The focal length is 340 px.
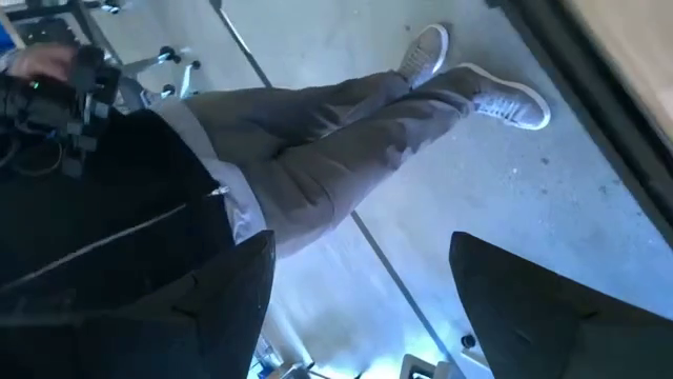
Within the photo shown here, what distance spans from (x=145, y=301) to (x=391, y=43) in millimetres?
1322

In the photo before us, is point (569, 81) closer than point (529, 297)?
No

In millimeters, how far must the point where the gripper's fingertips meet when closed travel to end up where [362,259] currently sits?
1991

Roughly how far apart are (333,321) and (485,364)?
1459 millimetres

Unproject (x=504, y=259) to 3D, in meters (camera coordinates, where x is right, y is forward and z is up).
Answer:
(0.041, 0.083, -0.017)

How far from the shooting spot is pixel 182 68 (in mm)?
2811

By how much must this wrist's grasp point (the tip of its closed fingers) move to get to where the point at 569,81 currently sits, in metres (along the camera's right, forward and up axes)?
(0.117, 0.075, 0.076)

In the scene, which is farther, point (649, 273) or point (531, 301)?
point (649, 273)

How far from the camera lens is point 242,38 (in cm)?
195.6

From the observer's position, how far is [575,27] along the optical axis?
0.171 meters

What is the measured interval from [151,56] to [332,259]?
8.249 feet

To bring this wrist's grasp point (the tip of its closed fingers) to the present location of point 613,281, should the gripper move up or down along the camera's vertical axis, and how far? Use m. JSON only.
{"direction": "down", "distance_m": 0.270}

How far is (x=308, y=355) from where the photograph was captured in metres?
3.759

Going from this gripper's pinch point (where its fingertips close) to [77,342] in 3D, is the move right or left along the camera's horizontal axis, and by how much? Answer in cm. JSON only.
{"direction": "left", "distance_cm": 3.7}

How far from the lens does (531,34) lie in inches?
7.37

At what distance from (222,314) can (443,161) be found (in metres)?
1.334

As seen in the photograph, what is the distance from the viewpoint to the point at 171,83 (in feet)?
10.218

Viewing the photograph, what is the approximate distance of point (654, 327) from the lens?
4.7 cm

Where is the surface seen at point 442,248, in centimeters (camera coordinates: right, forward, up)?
(48.8, 155.8, -27.8)

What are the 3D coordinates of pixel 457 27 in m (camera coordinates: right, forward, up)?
(0.373, 1.034, 0.486)

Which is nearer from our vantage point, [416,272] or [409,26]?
[409,26]

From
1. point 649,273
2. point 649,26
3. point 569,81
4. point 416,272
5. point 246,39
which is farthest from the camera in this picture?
point 246,39

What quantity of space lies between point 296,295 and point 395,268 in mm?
1515

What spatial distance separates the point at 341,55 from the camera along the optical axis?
4.771 feet

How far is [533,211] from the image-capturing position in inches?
44.71

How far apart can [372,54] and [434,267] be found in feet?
3.361

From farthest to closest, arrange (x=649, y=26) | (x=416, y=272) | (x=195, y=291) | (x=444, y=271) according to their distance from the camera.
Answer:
(x=416, y=272)
(x=444, y=271)
(x=649, y=26)
(x=195, y=291)
